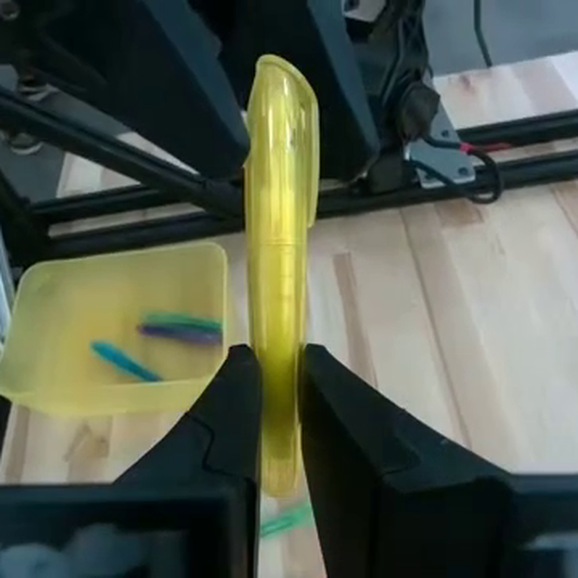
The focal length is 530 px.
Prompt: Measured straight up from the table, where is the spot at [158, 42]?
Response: 348 mm

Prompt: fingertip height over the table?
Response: 300 mm

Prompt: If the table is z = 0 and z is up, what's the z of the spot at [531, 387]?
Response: 0 mm

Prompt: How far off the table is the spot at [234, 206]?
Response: 34 mm

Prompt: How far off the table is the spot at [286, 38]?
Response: 325 mm

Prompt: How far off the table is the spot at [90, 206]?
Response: 17 mm

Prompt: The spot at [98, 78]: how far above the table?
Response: 336 mm

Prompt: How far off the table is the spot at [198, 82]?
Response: 344 mm

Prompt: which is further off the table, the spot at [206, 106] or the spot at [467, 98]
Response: the spot at [206, 106]

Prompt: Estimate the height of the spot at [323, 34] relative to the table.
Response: 330 mm

